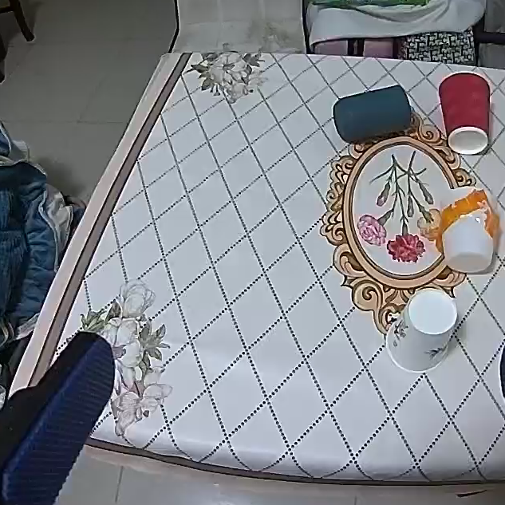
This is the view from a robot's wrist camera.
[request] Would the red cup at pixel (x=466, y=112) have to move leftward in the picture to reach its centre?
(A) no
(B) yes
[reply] (B)
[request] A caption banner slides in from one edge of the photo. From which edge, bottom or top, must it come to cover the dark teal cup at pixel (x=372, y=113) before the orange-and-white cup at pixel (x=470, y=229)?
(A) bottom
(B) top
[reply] (B)
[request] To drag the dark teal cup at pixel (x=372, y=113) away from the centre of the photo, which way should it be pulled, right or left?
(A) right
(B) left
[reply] (A)
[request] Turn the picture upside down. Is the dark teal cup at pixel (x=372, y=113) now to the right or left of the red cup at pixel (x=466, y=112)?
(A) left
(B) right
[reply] (B)
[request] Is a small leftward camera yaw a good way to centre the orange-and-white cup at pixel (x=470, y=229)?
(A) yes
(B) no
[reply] (B)
